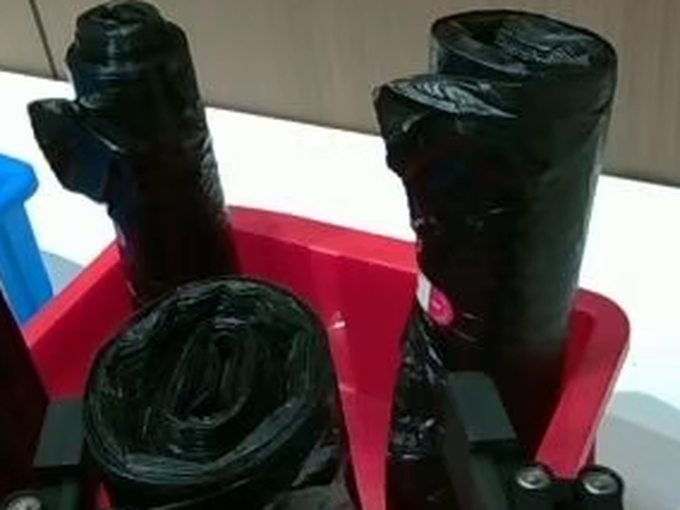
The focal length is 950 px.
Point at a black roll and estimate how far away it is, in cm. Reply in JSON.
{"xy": [214, 420], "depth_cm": 14.8}
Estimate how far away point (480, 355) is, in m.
0.259
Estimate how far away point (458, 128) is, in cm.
23.1
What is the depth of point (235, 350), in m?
0.163
